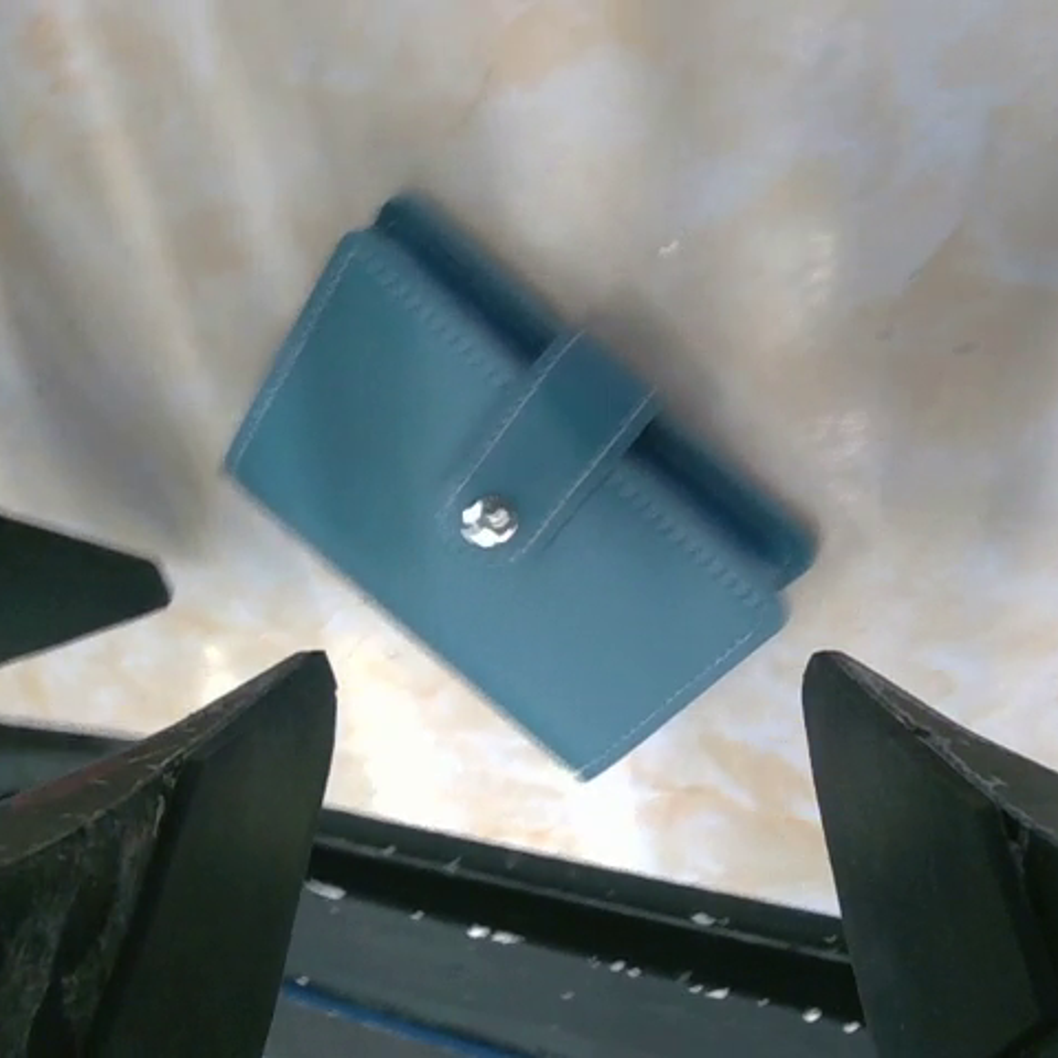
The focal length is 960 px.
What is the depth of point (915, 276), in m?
0.150
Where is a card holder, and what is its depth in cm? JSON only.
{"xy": [459, 450], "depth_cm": 17.8}
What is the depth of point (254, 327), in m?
0.207
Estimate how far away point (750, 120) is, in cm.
14.8
